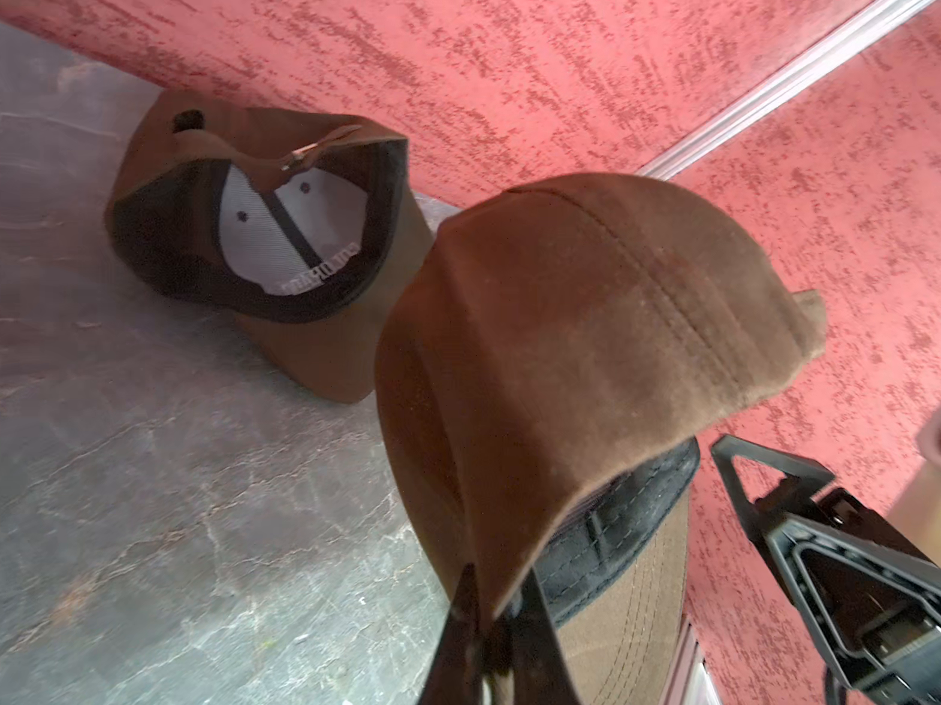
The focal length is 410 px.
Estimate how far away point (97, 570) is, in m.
0.21
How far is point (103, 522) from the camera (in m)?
0.21
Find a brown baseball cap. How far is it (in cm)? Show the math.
Position in the image: (593, 319)
Edges: (480, 604), (673, 185)
Span in the image = √((673 - 480)² + (604 - 185)²) = 461 px
True span ≈ 9.5 cm
Distance = focal length · true span / span in the image = 410 · 9.5 / 461 = 8.4 cm
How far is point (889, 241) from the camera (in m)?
0.59
